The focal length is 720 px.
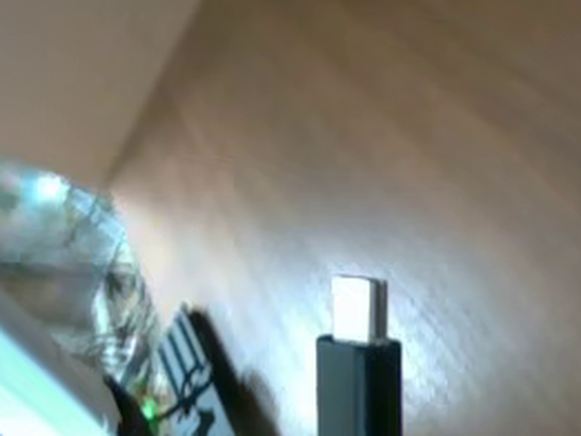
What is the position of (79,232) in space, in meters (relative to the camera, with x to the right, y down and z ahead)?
(-0.754, 0.057, 2.715)

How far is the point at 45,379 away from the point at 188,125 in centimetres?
48.1

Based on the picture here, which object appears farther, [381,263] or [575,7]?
[381,263]

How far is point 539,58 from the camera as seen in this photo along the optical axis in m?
0.482

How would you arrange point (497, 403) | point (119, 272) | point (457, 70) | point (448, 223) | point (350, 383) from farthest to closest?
point (119, 272)
point (457, 70)
point (448, 223)
point (497, 403)
point (350, 383)

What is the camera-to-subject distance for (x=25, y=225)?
2630 mm

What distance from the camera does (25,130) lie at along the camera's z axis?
0.937 metres

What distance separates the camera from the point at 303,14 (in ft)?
2.428

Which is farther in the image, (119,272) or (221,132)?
(119,272)

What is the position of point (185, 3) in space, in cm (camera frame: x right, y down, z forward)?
(-12.4, -26.3, 92.7)

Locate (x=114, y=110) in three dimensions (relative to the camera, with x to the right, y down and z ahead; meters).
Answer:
(-0.221, -0.137, 0.968)

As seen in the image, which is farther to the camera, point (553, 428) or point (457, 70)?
point (457, 70)

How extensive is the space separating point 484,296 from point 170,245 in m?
0.446

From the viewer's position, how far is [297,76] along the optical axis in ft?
2.353

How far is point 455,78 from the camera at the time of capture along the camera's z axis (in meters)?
0.540

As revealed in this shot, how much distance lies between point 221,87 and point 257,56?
0.066 m

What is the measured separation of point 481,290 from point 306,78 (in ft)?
1.047

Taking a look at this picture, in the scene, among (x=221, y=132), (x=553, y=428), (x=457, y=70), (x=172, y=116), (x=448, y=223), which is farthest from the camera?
(x=172, y=116)

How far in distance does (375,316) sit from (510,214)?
0.388 m

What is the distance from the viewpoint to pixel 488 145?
49.5 cm

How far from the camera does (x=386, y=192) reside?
0.563 meters

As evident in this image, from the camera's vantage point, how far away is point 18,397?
0.432 meters

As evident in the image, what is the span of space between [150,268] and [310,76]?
299 mm
